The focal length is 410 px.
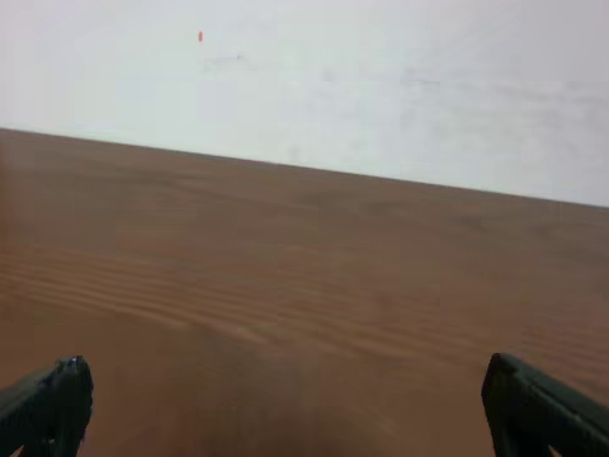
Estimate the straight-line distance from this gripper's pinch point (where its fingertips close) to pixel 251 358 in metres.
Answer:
0.223

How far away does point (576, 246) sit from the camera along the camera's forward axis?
50.7 cm

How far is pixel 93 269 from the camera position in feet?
1.211

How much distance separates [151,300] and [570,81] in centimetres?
55.3

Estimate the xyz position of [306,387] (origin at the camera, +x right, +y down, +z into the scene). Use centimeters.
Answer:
(0.1, 11.3, 29.1)

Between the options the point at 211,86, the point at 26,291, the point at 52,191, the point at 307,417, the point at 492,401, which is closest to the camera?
the point at 492,401

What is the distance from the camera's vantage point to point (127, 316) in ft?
1.067

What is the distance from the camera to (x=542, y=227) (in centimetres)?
53.9

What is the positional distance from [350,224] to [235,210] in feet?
0.454

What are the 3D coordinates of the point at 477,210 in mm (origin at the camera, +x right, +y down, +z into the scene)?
(230, -25, 564)

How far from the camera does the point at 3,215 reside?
0.427 metres

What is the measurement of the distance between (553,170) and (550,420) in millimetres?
607

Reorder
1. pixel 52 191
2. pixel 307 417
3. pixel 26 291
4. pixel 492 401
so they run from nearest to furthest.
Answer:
pixel 492 401 < pixel 307 417 < pixel 26 291 < pixel 52 191

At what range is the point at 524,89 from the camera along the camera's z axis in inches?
21.17

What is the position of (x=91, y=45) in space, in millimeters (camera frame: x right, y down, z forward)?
(-298, -257, 556)

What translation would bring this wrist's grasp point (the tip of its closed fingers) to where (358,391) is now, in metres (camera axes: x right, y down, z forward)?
(0.045, 0.082, 0.199)

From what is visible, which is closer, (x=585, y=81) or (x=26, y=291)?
(x=26, y=291)

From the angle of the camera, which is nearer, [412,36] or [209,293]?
[209,293]

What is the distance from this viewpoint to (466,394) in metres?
0.304

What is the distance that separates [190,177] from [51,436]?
1.633 ft

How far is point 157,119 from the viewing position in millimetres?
602

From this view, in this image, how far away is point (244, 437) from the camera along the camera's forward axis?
25.3 centimetres

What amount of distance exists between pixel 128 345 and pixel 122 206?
22.0 centimetres

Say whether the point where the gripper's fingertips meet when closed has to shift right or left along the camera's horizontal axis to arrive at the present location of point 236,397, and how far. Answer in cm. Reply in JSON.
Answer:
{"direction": "left", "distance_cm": 4.0}

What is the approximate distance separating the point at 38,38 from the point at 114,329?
1.592 feet

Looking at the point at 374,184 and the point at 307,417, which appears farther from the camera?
the point at 374,184

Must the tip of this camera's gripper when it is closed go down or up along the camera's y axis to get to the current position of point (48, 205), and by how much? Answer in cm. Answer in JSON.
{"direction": "up", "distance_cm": 6.1}
